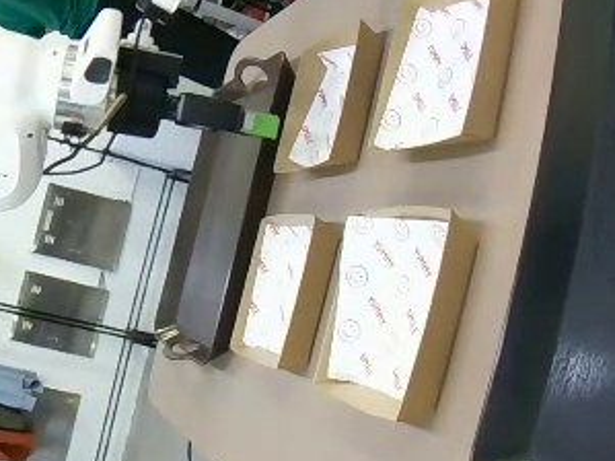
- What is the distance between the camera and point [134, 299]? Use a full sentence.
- Point [134, 299] lies at roughly 427.7 centimeters from the camera.
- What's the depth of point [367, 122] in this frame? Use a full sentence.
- Along the camera's viewing axis, point [367, 122] is 68.6 centimeters out.
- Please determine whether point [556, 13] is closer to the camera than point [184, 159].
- yes
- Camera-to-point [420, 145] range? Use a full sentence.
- From the lens, point [420, 145] is about 55.2 centimeters away.
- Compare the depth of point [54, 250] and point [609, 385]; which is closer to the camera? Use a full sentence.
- Of point [54, 250] and point [609, 385], nearest the camera position is point [609, 385].
